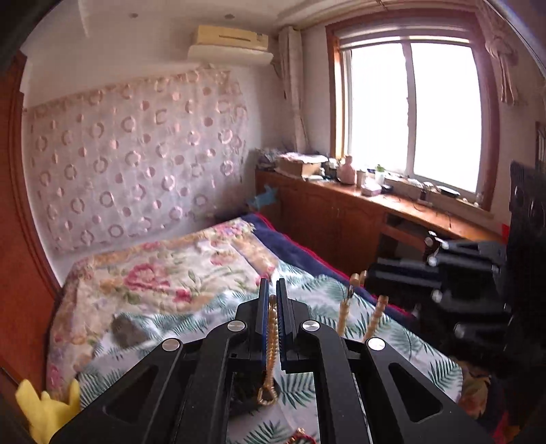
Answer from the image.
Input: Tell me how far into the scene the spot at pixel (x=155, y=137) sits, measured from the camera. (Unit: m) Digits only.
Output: 1.575
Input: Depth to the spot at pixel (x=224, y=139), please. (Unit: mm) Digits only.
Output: 1967
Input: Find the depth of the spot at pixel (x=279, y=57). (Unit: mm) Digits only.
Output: 1767
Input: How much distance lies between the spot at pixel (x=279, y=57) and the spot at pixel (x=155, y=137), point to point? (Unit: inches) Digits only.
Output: 63.7
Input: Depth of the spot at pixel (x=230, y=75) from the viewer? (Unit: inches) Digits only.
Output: 67.1
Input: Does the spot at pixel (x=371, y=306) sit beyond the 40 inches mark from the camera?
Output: No.
